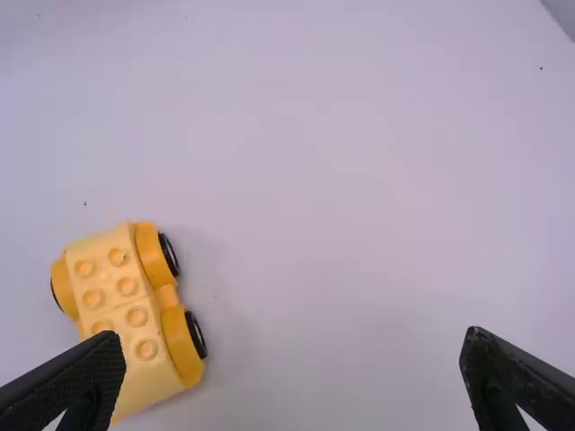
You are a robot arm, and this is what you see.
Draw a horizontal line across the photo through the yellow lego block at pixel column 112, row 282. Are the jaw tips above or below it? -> Below
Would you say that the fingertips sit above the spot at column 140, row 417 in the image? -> Yep
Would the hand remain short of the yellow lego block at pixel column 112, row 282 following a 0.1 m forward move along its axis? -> Nope
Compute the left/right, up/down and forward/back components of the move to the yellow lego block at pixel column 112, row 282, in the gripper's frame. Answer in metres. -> 0.086 m left, 0.028 m down and 0.068 m forward
